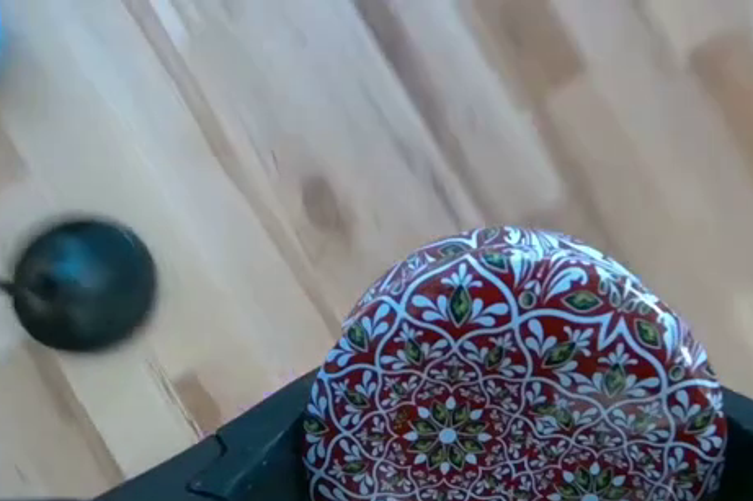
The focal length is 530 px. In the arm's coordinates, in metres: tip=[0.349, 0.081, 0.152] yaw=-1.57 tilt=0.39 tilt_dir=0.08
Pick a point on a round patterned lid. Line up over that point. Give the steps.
Round patterned lid: pixel (516, 421)
Spot straight below the gripper: (507, 384)
Gap right in the image ≈ -0.001 m
Gap up in the image ≈ 0.001 m
Image right, in the arm's axes = (cos(yaw), sin(yaw)) = (cos(-1.57), sin(-1.57)) = (0.001, -1.000)
Image up, in the arm's axes = (-sin(yaw), cos(yaw)) = (1.000, 0.001)
Move = gap right × image right + gap up × image up = -0.001 × (0.001, -1.000) + 0.001 × (1.000, 0.001) = (0.001, 0.001) m
Target = tip + move = (0.349, 0.081) + (0.001, 0.001) = (0.350, 0.082) m
Distance to move = √(0.001² + 0.001²) = 0.001 m
Lined up already (within 0.02 m)? 0.001 < 0.02, so yes
